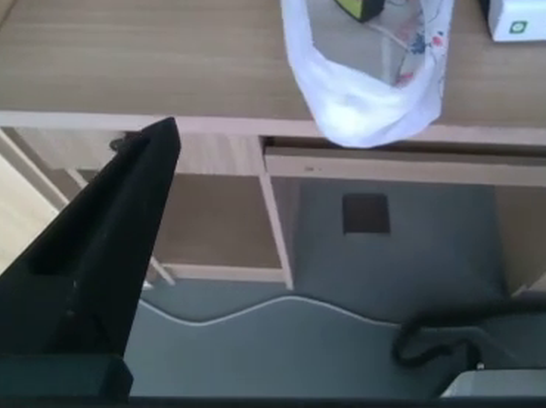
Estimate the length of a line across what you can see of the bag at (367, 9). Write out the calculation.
Actual span ≈ 16.6 cm
Edges: (283, 14), (452, 5)
Apparent span = sqrt((452 - 283)^2 + (14 - 5)^2) = 169 px
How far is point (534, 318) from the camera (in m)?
1.08
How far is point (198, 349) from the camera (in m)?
1.05
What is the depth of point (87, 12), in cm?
59.3
